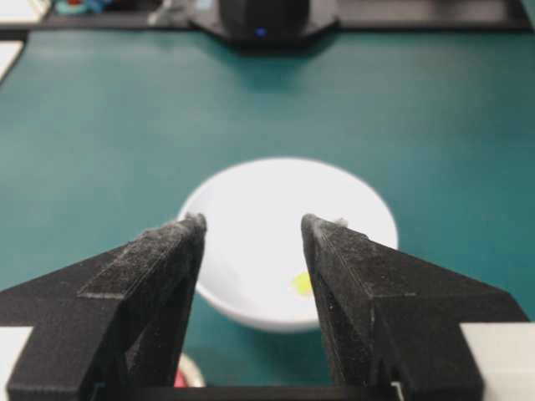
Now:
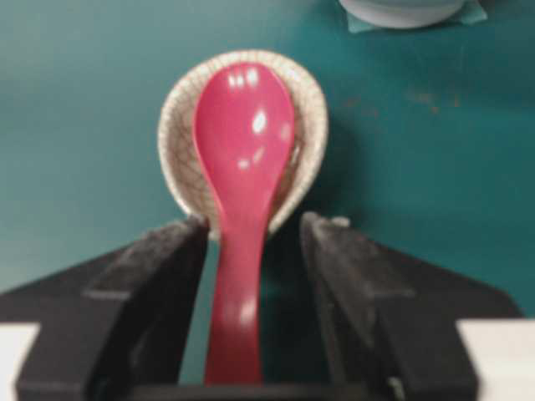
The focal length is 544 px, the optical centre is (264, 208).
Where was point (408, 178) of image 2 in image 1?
out of view
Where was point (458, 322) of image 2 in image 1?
on the gripper
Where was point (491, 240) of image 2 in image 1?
out of view
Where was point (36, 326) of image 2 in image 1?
on the gripper
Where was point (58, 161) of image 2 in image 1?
out of view
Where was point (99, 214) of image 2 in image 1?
out of view
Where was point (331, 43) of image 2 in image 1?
[227, 328]
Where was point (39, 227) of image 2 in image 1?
out of view
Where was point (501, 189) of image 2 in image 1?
out of view
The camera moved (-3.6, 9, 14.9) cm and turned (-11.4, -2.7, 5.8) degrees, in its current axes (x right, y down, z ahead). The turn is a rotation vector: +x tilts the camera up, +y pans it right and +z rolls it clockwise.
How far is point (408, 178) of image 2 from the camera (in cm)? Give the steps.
In image 1: out of view, so can't triangulate
Estimated depth ≈ 21.4 cm
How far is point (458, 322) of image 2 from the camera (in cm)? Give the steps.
In image 1: it moves with the camera, so can't triangulate
Estimated depth ≈ 8.0 cm
